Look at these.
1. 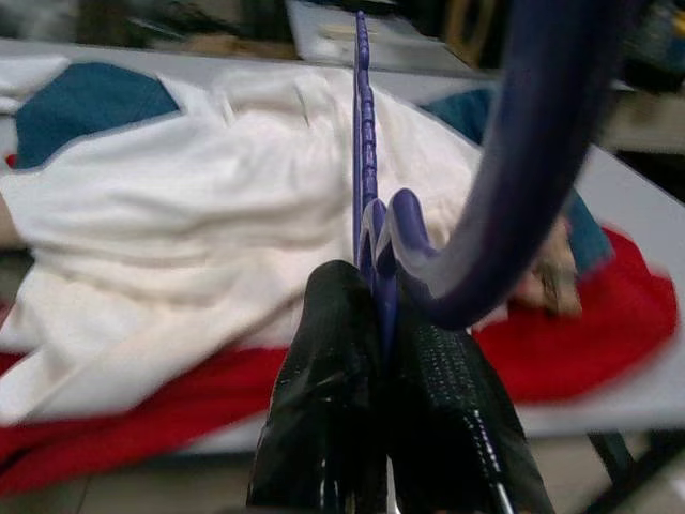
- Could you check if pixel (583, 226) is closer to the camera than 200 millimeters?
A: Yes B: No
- B
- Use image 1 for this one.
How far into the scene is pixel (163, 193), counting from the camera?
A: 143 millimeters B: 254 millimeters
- B
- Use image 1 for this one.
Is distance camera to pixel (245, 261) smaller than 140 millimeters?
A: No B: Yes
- A
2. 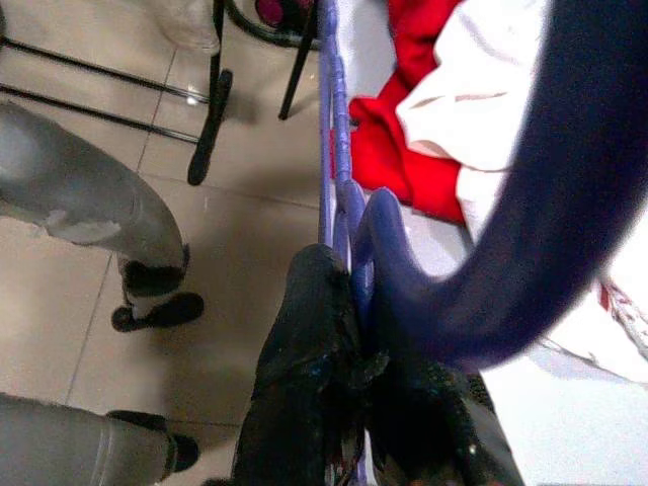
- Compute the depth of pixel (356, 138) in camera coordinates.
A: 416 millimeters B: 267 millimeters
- B
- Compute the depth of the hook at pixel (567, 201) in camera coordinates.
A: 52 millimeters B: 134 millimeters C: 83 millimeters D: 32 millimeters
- A
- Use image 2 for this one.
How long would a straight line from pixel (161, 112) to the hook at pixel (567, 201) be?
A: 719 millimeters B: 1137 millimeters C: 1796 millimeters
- B
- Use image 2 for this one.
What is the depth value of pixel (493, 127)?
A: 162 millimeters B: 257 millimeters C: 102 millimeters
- B
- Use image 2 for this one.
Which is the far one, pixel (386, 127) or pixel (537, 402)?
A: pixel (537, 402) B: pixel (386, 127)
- B
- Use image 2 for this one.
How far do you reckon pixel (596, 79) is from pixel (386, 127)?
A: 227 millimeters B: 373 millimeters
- A
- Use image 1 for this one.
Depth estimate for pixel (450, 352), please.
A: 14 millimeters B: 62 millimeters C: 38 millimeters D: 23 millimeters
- B
